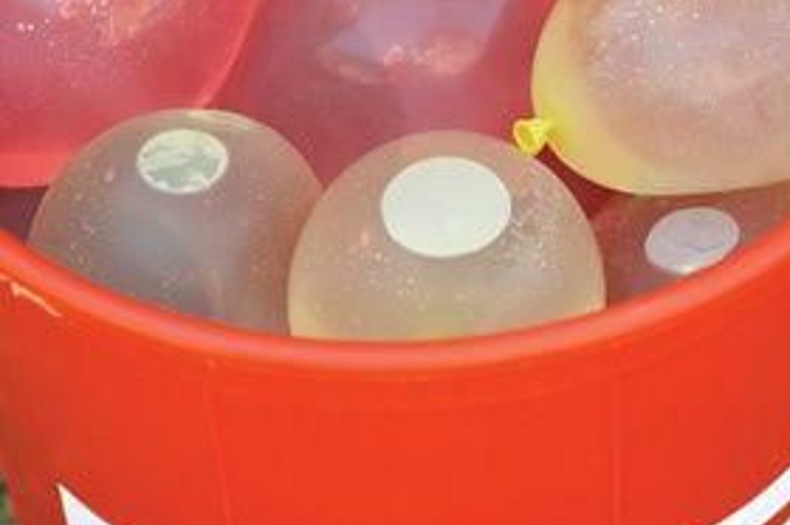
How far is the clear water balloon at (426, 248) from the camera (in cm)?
69.9
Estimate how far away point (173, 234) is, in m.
0.724
